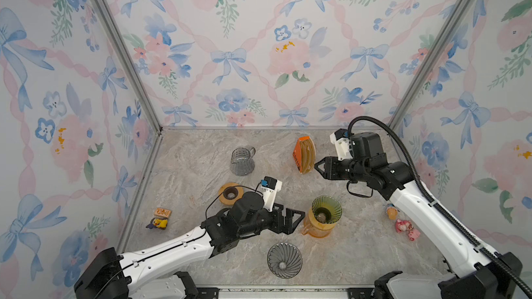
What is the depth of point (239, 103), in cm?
117.8
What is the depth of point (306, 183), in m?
1.038
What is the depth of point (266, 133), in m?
1.234
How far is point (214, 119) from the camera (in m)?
1.248
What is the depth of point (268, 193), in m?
0.684
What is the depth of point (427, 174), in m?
1.018
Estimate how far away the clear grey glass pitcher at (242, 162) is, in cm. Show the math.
Real size ≈ 12.6 cm
Endpoints: (241, 176), (244, 147)
Apparent size = √((244 - 241)² + (176 - 147)²) = 29 px
Focal length ≈ 240 px
Depth = focal length × real size / apparent size = 240 × 12.6 / 29 = 104.3 cm
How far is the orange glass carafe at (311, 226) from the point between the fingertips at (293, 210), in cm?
14.8
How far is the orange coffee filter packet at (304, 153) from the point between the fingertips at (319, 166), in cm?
26.4
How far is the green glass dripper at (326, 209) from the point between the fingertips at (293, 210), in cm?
17.0
